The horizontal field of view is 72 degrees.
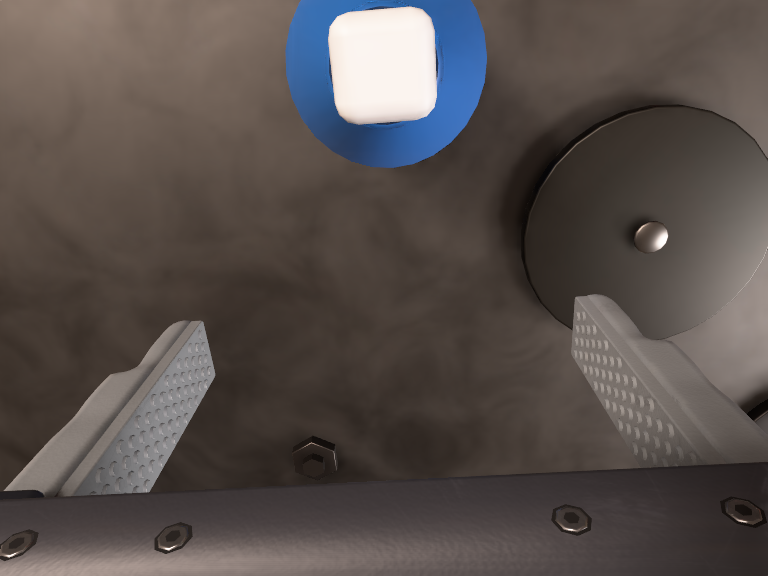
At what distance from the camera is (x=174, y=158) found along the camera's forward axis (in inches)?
11.73

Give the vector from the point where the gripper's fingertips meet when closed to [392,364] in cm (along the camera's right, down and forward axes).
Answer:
(0.4, 3.5, 18.4)

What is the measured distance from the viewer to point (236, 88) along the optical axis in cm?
28.3

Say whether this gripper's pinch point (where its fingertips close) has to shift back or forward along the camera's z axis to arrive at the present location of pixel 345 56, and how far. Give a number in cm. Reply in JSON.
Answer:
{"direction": "back", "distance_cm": 2.7}

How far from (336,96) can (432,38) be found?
0.095 feet

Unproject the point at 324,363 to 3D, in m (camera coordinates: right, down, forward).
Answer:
(-0.039, 0.049, 0.348)

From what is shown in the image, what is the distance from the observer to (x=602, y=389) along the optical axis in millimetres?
138

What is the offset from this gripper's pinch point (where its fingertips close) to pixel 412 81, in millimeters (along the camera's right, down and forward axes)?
(6, -69, -25)

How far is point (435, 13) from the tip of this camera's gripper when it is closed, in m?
0.100

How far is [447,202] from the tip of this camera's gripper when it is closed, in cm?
15.9

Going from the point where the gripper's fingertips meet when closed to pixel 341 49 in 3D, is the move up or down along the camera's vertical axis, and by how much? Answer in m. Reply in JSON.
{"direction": "up", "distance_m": 0.076}

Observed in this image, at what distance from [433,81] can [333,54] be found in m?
0.027

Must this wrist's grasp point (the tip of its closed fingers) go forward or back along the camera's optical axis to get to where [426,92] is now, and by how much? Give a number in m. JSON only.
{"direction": "back", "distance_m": 0.023}

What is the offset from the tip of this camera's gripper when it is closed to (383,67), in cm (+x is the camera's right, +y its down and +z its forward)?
(-0.2, -7.2, -2.6)

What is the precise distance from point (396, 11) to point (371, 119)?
0.027m

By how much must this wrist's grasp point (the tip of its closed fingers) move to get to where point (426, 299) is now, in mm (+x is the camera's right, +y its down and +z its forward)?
(25, -8, 166)

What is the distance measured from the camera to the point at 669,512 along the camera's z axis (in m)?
0.066

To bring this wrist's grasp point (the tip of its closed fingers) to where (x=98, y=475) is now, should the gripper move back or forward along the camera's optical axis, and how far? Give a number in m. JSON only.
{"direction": "back", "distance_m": 0.060}

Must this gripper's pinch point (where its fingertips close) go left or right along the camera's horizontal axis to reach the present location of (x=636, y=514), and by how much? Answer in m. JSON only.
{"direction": "right", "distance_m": 0.030}

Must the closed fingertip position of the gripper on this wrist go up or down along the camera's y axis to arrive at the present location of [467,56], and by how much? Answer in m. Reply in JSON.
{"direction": "up", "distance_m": 0.091}
